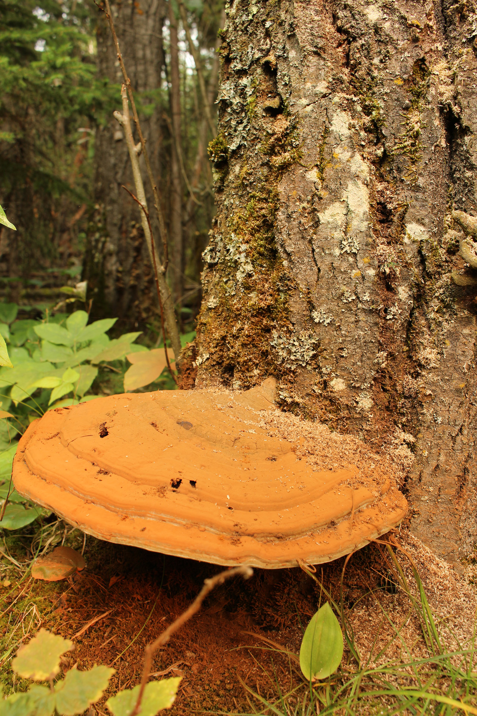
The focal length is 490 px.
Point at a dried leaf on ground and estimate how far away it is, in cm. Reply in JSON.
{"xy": [57, 564], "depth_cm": 55.3}
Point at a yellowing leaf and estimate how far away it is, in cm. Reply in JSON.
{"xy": [41, 656], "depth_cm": 35.1}
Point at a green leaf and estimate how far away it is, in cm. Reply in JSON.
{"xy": [321, 645], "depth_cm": 43.2}
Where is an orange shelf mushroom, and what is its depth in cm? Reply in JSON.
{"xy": [199, 479], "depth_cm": 42.1}
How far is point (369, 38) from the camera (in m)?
0.530
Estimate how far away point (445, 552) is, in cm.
53.8
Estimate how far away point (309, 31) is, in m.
0.547
